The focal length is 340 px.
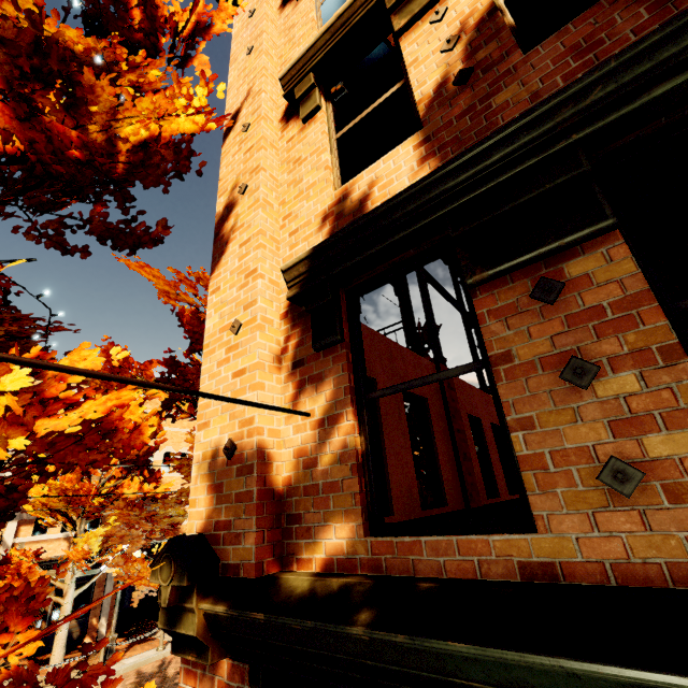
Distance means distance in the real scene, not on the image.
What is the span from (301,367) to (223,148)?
380 cm

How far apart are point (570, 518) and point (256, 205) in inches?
149

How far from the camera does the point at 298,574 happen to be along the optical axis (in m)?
2.30

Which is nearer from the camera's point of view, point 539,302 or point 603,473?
point 603,473

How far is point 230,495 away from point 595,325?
2.69 m

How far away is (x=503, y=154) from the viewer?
2.12 m

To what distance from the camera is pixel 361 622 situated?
1.66 metres

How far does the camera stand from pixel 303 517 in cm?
252

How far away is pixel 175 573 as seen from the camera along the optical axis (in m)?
2.44

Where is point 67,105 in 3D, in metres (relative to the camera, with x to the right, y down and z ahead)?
(-2.27, -1.95, 2.82)

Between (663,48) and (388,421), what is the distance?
14.7ft

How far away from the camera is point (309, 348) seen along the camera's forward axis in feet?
9.81

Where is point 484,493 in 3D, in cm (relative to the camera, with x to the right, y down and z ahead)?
(303, 324, 742)

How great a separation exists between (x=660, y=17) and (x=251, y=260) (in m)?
3.33

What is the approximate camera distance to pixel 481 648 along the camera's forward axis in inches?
52.2

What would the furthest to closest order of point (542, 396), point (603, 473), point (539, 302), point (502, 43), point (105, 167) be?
point (105, 167) → point (502, 43) → point (539, 302) → point (542, 396) → point (603, 473)

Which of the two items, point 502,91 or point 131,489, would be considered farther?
point 131,489

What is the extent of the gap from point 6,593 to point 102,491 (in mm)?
14076

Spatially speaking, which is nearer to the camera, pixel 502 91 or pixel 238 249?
pixel 502 91

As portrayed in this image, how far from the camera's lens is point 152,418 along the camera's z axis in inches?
112

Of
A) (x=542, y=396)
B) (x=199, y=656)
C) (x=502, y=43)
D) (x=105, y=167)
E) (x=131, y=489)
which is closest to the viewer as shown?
(x=542, y=396)

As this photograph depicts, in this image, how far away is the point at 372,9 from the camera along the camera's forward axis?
363 cm

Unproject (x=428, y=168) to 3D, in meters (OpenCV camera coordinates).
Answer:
(0.67, -1.39, 2.72)
